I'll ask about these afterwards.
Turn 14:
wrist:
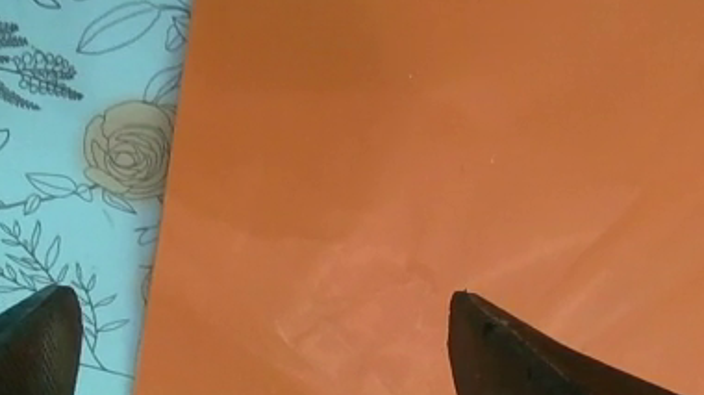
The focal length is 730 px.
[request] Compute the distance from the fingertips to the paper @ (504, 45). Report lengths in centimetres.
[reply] 8.9
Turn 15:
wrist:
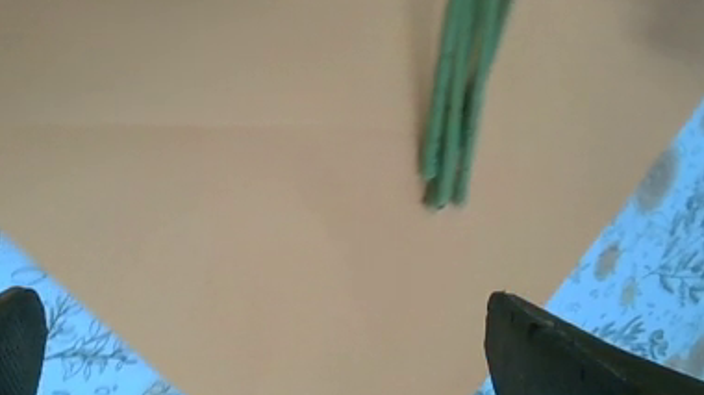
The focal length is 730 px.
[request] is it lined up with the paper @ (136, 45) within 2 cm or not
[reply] no
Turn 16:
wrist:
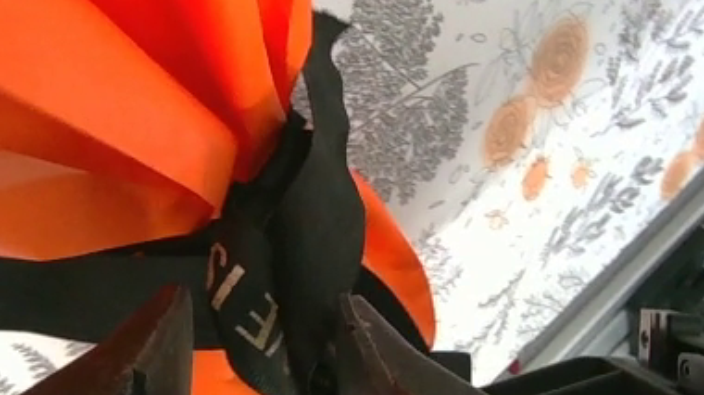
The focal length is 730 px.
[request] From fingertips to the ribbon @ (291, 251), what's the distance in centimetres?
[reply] 1.3
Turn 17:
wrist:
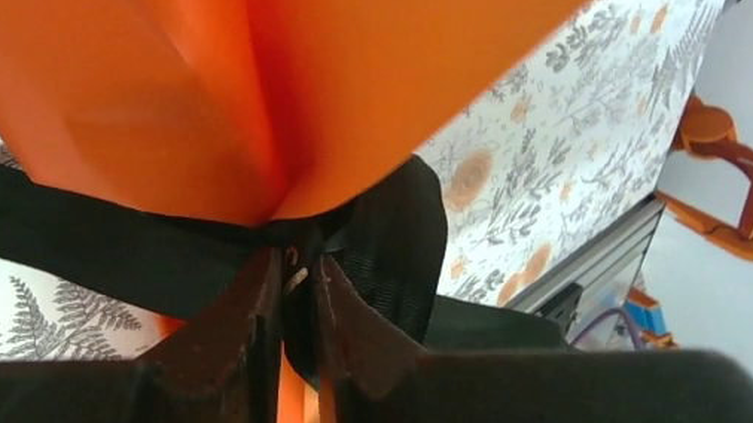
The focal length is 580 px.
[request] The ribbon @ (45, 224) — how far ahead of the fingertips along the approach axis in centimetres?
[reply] 1.6
